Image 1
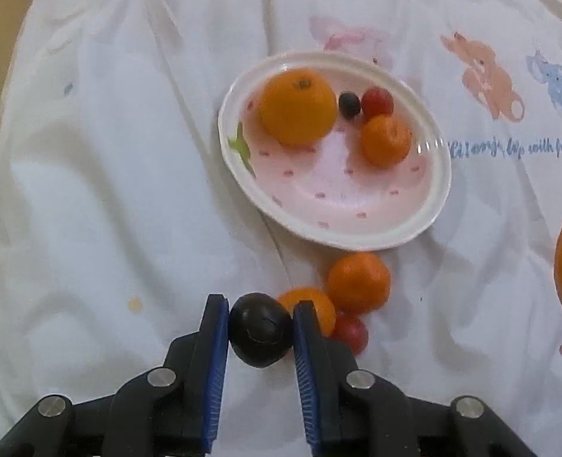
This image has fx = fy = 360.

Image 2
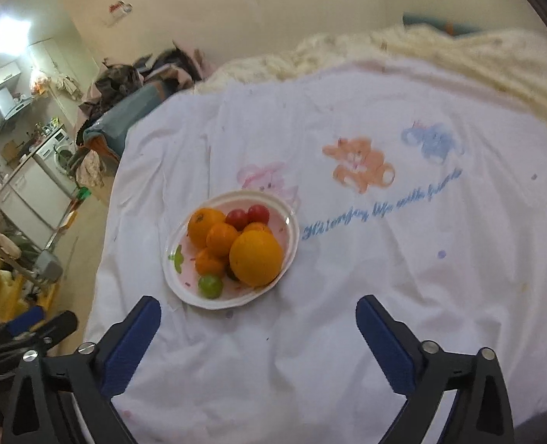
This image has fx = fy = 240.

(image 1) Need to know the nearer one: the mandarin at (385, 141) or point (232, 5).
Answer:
The mandarin at (385, 141)
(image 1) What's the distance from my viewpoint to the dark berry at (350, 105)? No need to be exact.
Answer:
About 31 cm
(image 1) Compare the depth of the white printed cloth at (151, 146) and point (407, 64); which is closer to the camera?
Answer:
The white printed cloth at (151, 146)
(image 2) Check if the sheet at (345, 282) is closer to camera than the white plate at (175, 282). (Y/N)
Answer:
Y
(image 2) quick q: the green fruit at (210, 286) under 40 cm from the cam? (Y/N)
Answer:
Y
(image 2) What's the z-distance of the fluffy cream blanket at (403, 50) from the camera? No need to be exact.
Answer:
About 67 cm
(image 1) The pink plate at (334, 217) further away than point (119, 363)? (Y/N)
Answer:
Y
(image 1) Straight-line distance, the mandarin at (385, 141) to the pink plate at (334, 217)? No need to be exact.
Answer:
About 8 cm
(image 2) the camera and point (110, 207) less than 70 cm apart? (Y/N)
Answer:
Y
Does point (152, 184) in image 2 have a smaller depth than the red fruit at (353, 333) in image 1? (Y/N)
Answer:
N
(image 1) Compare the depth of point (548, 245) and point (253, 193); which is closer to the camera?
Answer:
Point (253, 193)
